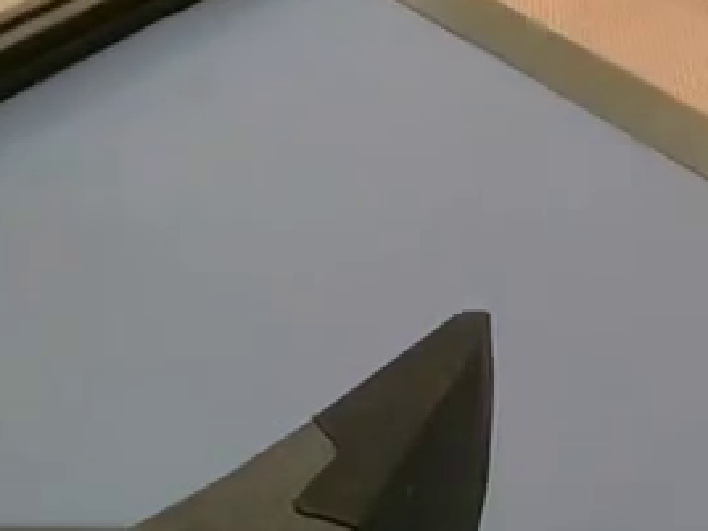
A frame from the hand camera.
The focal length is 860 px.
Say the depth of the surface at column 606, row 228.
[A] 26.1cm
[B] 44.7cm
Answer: [A]
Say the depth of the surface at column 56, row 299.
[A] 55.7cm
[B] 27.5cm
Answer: [B]
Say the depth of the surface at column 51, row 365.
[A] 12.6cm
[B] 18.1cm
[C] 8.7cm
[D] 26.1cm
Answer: [D]
